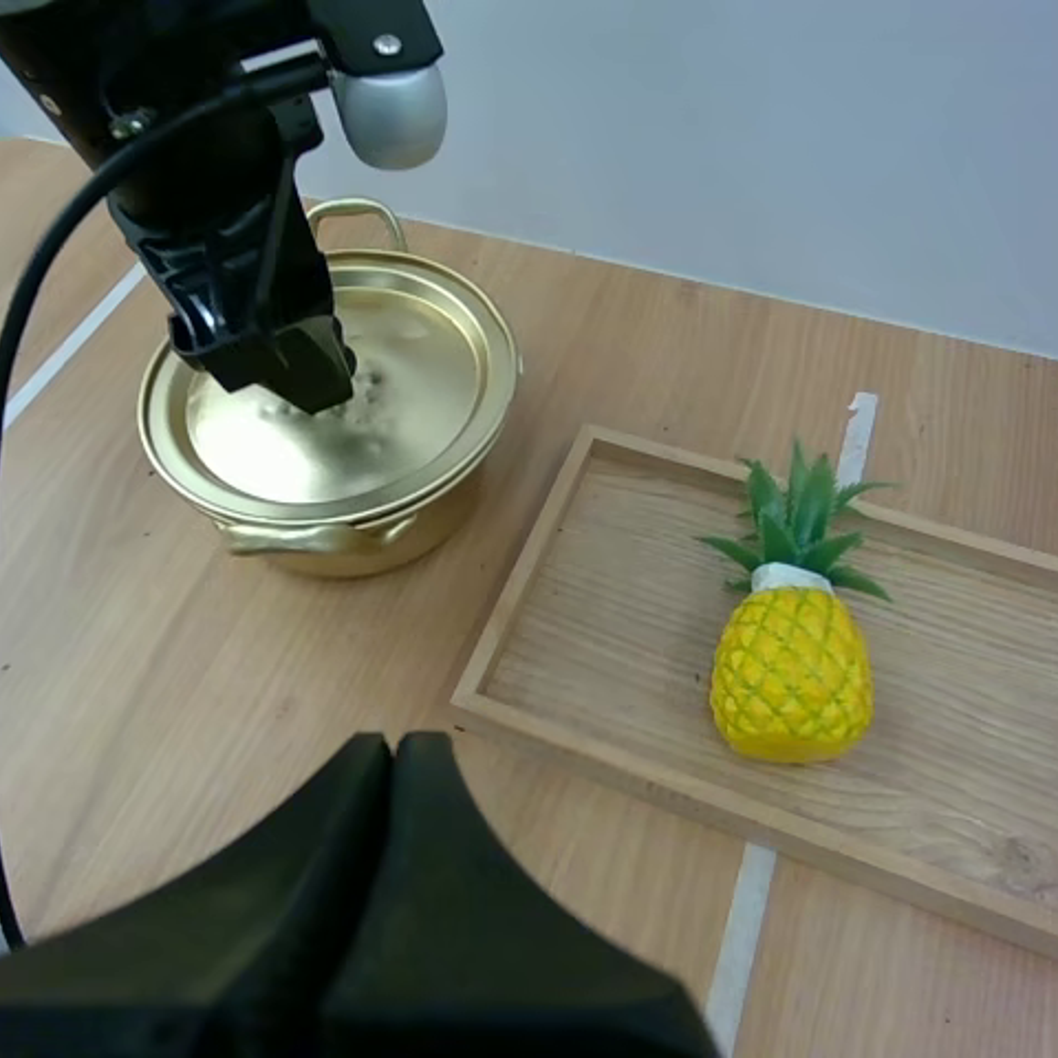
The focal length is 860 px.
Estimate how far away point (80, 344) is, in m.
0.508
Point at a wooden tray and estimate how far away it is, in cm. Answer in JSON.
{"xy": [999, 803], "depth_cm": 32.5}
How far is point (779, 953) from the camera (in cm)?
30.8
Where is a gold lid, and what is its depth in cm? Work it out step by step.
Location: (250, 457)
Edge pixels: (177, 487), (495, 311)
Span in the image = sqrt((495 - 177)^2 + (487 - 311)^2) = 363 px
True span: about 16.2 cm
Distance = focal length * true span / span in the image = 860 * 16.2 / 363 = 38.4 cm
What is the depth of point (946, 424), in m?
0.437
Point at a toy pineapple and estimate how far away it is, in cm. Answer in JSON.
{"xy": [792, 688], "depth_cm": 29.6}
